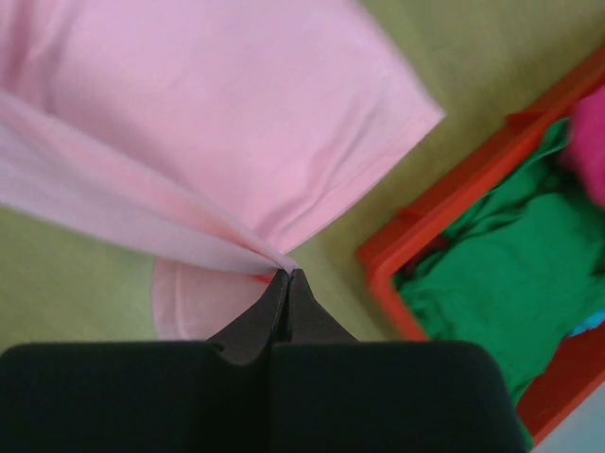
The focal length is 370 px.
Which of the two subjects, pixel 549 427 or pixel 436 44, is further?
pixel 549 427

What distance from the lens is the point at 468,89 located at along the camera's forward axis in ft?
1.154

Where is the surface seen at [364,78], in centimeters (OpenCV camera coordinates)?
(5.1, -13.0, 32.0)

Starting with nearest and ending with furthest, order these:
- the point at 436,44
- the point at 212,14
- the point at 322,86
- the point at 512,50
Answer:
the point at 212,14, the point at 322,86, the point at 436,44, the point at 512,50

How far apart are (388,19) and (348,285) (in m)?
0.241

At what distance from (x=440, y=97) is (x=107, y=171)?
0.949ft

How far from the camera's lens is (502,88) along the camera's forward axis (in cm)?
36.2

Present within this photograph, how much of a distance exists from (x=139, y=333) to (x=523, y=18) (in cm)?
45.7

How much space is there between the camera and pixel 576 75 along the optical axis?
359 mm

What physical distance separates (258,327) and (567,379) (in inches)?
17.85

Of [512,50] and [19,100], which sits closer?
[19,100]

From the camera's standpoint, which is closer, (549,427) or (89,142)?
(89,142)

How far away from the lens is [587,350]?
409mm

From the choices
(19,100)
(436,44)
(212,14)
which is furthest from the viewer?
(436,44)

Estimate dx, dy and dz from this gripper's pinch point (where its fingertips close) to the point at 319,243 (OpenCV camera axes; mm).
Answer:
(20, -5, 194)

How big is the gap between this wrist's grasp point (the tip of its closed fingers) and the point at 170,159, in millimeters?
182

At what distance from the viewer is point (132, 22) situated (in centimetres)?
25.7

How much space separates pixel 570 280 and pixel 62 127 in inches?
17.64

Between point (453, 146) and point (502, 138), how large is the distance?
44 mm

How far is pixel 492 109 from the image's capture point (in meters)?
0.365

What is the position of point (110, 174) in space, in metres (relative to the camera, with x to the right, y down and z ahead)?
(-0.129, -0.036, 0.244)

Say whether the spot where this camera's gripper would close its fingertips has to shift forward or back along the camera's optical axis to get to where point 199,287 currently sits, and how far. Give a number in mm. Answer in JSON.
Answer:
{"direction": "forward", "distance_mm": 137}

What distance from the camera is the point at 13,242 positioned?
27.0 cm

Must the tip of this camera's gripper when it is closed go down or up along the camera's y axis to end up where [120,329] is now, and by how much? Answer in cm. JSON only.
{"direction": "down", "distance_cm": 6.5}

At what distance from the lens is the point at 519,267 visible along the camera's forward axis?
328 millimetres

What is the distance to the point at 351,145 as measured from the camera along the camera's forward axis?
0.329m

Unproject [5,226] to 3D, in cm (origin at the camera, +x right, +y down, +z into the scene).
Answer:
(-21.8, -0.1, 26.6)
